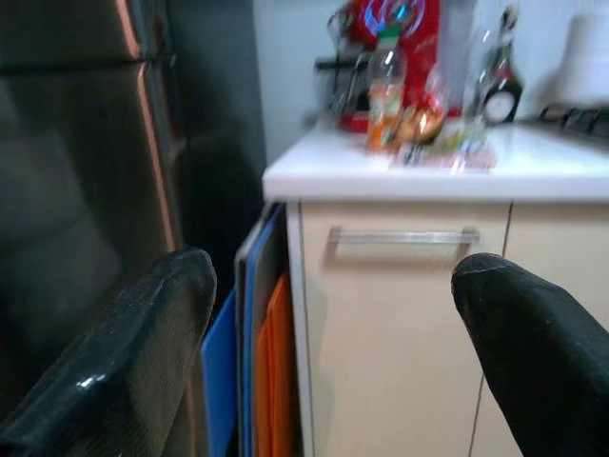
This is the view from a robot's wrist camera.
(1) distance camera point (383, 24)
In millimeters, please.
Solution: Estimated at 720 mm.
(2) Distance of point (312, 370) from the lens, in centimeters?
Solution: Close to 67.2 cm.
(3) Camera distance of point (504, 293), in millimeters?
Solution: I'd say 81 mm.
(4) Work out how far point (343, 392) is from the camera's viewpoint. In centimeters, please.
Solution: It's about 68.9 cm away.
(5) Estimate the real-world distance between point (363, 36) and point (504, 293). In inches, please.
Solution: Looks like 30.5 in.
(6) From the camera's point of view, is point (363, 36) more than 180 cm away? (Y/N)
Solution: N
